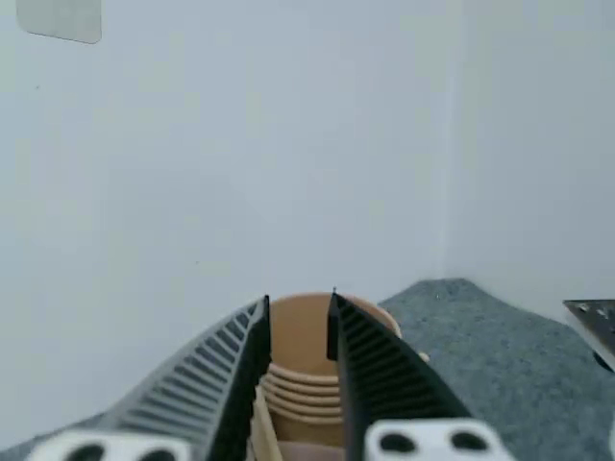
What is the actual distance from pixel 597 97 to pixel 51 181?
0.538 meters

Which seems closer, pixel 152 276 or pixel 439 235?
pixel 152 276

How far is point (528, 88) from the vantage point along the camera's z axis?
517mm

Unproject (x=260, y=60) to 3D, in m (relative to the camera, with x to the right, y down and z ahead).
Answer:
(-0.044, -0.164, 0.419)

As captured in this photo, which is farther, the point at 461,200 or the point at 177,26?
the point at 461,200

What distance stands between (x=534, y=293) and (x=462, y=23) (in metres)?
0.360

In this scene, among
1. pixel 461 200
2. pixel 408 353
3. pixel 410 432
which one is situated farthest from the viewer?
pixel 461 200

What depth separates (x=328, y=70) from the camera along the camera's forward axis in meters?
0.466

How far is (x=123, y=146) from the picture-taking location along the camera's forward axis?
365mm

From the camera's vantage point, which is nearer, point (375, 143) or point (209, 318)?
point (209, 318)

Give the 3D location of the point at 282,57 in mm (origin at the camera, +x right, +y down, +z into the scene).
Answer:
(-24, -172, 431)

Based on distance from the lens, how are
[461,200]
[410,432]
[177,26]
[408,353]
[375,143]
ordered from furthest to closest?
1. [461,200]
2. [375,143]
3. [177,26]
4. [408,353]
5. [410,432]

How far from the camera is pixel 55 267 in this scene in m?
0.357

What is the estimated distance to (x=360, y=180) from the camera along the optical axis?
529mm

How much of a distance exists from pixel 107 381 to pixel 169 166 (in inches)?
8.20

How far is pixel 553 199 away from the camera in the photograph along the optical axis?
1.713 ft

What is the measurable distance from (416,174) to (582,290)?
9.56 inches

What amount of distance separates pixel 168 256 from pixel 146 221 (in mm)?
41

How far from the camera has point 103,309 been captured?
1.271ft

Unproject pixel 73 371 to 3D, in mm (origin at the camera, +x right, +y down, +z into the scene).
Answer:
(-206, 124, 385)

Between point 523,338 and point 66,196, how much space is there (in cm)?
51.4

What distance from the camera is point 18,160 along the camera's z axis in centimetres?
32.7

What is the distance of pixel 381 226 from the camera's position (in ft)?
1.869
